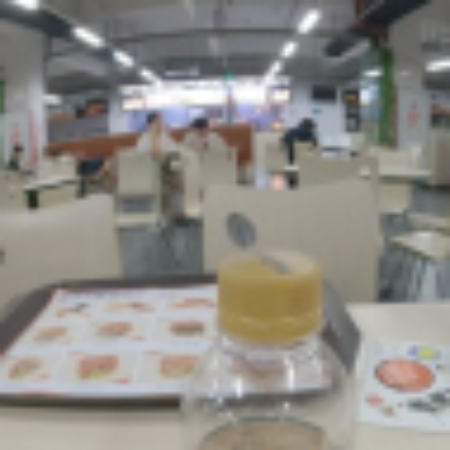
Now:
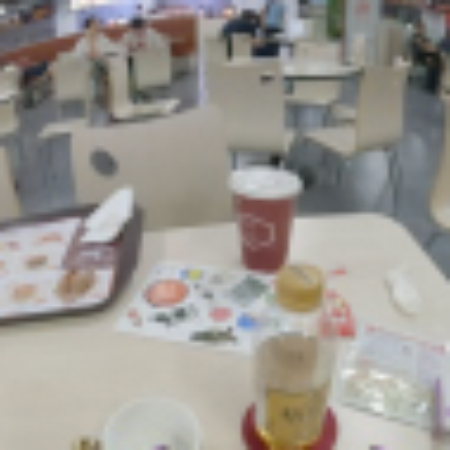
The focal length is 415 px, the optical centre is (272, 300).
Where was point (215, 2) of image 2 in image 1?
[264, 115]
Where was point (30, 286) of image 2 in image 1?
[186, 358]
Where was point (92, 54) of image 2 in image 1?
[154, 151]
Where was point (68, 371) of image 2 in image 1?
out of view
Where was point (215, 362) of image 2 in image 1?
out of view
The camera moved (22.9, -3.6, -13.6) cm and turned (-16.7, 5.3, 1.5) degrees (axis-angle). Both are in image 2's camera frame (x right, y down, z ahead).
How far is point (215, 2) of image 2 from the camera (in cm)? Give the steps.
Same point in image 1: (264, 115)
Lens distortion: too large to triangulate
Depth ≈ 589.5 cm
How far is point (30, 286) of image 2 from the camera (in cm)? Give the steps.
Same point in image 1: (186, 358)
Lens distortion: too large to triangulate
Depth ≈ 52.7 cm
